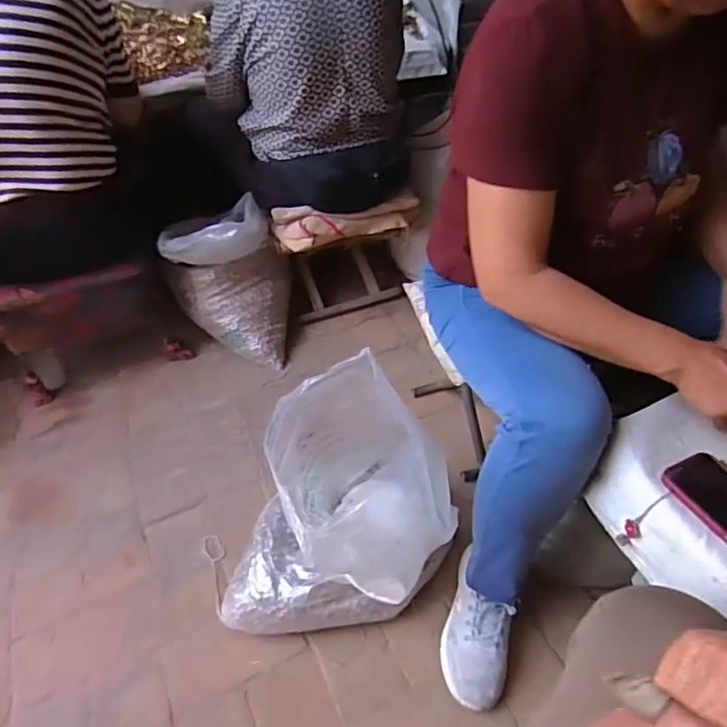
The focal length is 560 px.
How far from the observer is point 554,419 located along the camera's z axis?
25.59 inches

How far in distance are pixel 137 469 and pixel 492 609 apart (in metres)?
0.728

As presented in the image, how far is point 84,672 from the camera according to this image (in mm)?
868

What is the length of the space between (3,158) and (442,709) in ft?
3.899

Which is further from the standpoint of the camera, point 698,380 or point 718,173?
point 718,173

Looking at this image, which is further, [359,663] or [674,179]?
[359,663]

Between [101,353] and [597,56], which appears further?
[101,353]

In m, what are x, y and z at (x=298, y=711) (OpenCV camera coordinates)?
(-0.096, 0.516, 0.823)

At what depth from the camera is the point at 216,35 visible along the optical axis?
105.4 centimetres

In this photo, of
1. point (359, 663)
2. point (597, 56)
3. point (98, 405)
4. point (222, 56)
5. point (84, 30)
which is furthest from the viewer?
point (98, 405)

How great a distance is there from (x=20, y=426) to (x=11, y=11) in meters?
0.790

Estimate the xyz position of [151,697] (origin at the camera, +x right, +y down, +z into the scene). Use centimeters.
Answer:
(-32.1, 50.4, 83.8)

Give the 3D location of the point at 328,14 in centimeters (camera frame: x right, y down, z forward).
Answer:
(-6.2, -61.9, 98.4)

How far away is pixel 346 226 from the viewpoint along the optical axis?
1240 mm

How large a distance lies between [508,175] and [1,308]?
0.987 metres

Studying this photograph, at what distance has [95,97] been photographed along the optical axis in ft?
3.462

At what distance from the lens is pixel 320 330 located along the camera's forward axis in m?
1.395

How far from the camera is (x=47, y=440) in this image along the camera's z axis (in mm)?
1171

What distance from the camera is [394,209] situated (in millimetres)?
1274

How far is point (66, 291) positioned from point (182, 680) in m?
0.709

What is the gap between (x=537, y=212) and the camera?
643 mm

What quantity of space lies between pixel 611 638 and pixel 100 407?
1091 millimetres

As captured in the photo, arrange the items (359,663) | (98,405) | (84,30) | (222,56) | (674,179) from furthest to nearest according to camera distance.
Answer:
(98,405) > (222,56) > (84,30) > (359,663) > (674,179)
